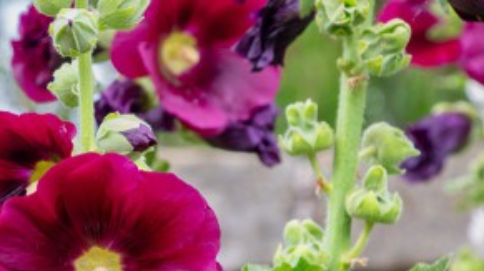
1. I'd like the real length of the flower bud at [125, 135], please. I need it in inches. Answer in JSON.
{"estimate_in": 1.0}
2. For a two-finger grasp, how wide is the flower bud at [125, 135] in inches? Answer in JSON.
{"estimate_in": 0.6}
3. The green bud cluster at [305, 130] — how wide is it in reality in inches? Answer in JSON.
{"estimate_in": 0.9}
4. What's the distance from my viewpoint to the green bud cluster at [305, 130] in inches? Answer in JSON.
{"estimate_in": 32.2}
